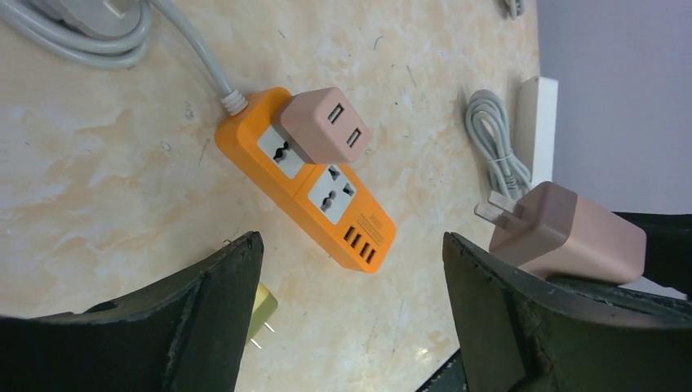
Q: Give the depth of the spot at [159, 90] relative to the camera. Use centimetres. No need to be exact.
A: 20 centimetres
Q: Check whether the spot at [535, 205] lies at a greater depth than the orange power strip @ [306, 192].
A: No
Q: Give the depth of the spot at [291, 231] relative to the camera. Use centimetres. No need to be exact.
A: 26 centimetres
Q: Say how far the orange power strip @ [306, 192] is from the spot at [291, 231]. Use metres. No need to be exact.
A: 0.04 metres
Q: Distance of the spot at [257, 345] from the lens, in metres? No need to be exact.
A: 0.25 metres
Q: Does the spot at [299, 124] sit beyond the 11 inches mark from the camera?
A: No
